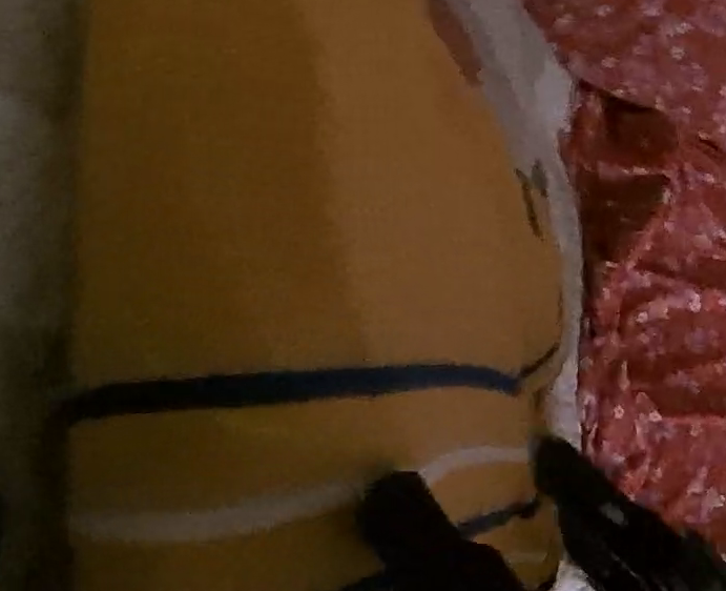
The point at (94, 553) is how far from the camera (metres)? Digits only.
0.099
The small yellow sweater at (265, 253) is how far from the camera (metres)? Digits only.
0.115
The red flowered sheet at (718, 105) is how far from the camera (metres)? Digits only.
0.575
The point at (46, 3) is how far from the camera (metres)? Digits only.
0.128
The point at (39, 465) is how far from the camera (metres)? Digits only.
0.114
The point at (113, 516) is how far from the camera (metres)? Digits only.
0.100
